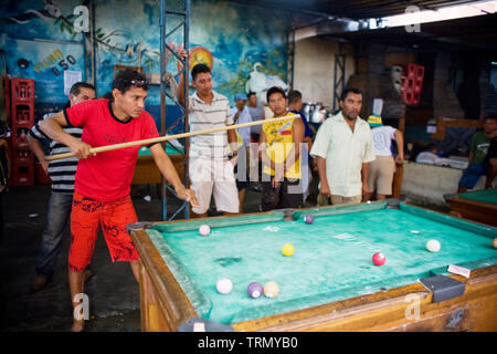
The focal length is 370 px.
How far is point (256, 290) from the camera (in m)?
1.385
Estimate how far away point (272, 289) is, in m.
1.387
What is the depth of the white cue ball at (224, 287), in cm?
140.8
